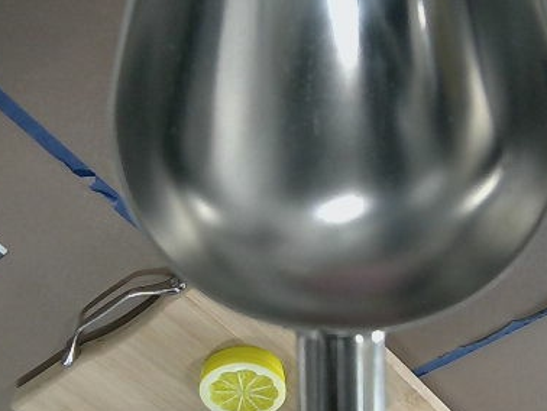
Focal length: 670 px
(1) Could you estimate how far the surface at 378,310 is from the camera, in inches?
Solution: 4.1 in
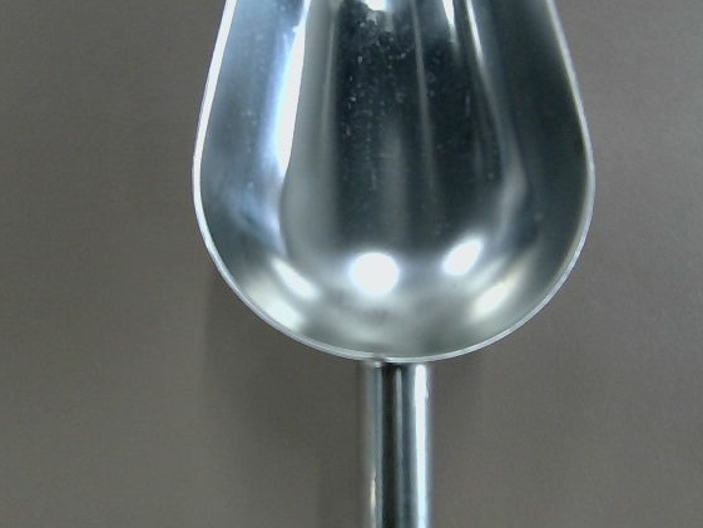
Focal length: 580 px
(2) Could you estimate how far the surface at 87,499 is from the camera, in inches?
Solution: 8.3 in
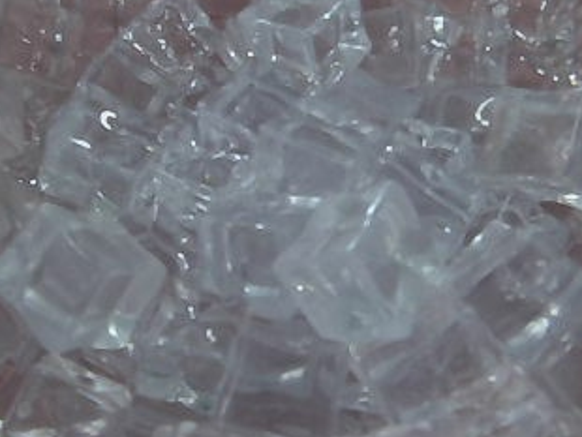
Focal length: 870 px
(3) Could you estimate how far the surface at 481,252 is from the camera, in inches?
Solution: 7.1 in
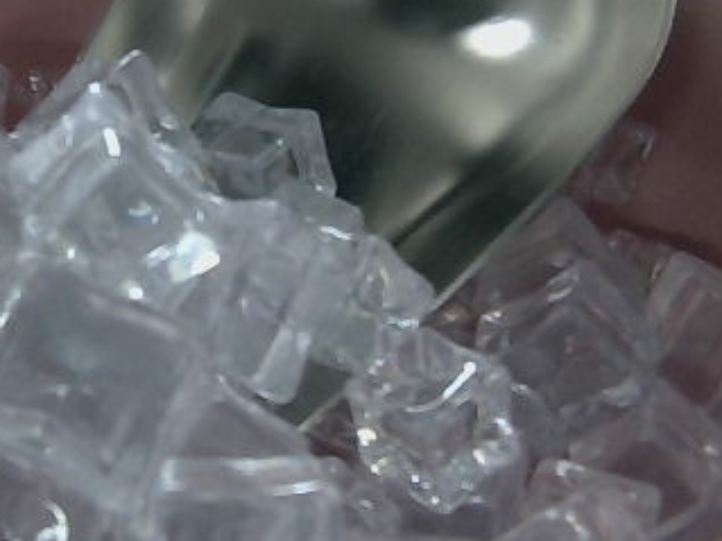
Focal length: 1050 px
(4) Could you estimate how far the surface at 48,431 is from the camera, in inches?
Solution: 5.6 in
